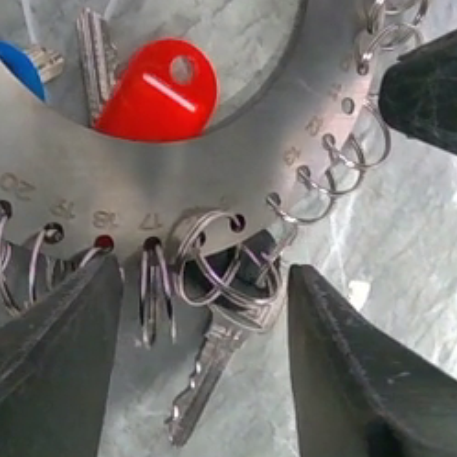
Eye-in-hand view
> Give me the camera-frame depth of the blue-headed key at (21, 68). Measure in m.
around 0.142m
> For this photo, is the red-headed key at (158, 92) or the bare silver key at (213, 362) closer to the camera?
the red-headed key
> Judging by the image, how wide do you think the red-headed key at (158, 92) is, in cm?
around 2.4cm
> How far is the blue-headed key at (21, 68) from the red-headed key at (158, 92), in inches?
around 1.1in
